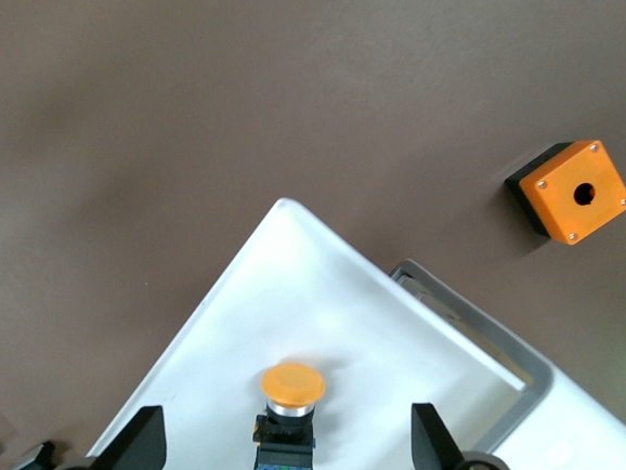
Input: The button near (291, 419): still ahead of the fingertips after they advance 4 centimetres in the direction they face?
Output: yes
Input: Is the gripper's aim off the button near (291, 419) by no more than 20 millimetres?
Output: no
